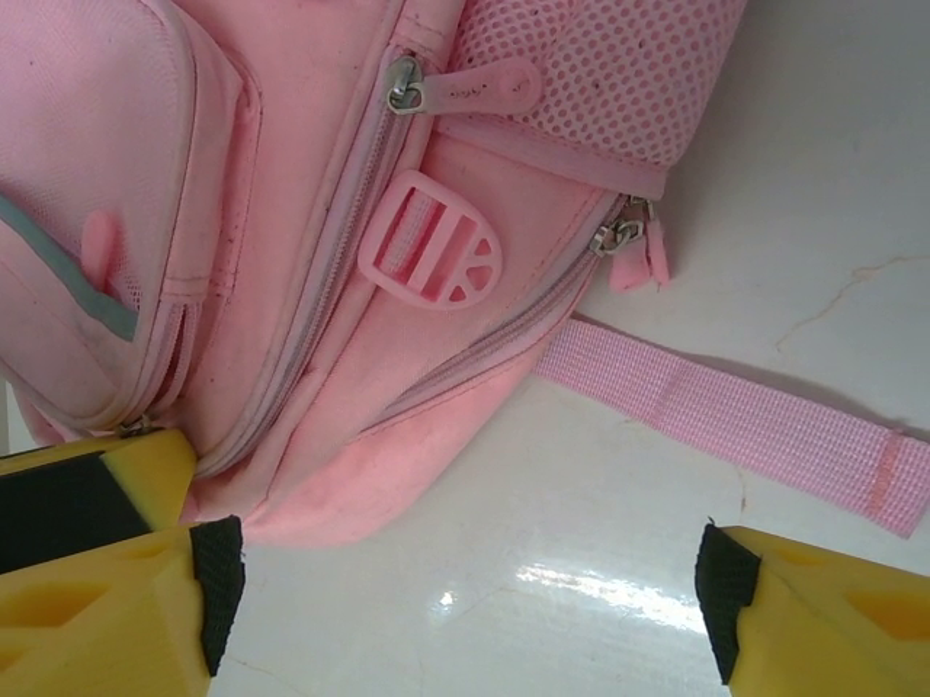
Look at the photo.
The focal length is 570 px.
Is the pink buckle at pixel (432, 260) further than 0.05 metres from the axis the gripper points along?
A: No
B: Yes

A

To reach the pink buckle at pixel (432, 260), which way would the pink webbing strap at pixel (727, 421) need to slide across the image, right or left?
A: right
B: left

B

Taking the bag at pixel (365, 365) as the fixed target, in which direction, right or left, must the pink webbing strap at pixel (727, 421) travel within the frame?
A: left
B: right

A

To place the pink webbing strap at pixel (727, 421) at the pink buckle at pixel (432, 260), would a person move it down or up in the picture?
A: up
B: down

A

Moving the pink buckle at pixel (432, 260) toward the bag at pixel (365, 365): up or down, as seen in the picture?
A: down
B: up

A

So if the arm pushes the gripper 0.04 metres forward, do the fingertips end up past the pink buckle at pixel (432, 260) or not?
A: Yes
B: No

B

